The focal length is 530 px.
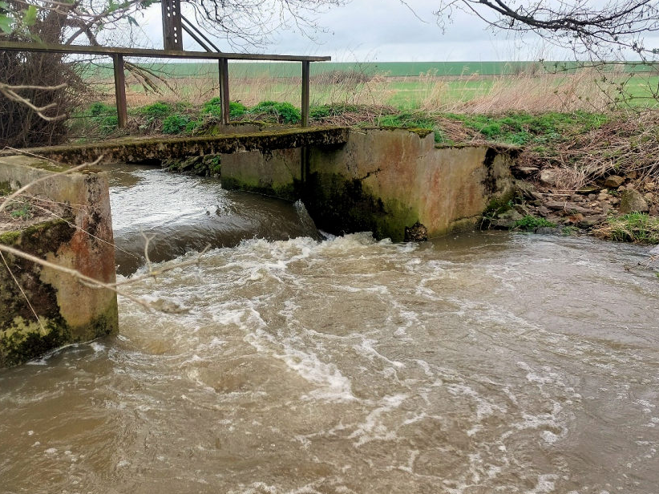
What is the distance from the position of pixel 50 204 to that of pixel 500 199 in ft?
19.9

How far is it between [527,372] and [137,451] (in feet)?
8.60

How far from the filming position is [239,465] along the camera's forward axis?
2781mm

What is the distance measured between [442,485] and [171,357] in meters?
2.06

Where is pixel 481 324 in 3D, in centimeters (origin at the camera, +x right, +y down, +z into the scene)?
(125, 63, 466)

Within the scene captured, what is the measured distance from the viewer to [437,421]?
328 centimetres

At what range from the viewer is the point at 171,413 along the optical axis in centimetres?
318

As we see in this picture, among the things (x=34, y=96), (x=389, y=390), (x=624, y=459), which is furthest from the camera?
(x=34, y=96)

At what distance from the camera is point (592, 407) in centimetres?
351

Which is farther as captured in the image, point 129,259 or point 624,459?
point 129,259

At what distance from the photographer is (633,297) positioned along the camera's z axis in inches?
207

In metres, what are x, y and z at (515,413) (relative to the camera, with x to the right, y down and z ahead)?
(1.11, 0.99, 3.41)

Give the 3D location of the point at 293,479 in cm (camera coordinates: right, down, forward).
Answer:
(-19, 114, 271)

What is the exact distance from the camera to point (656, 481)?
290cm

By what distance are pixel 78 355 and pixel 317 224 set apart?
4.63 metres

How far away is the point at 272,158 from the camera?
8229 mm

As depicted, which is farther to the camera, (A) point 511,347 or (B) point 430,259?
(B) point 430,259

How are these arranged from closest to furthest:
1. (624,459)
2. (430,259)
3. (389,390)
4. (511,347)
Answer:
(624,459) → (389,390) → (511,347) → (430,259)

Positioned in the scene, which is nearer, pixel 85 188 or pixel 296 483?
pixel 296 483

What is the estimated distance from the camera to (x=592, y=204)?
307 inches

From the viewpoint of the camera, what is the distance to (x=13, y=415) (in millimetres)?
3012

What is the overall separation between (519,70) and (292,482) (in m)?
12.2

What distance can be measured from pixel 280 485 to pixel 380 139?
5060mm
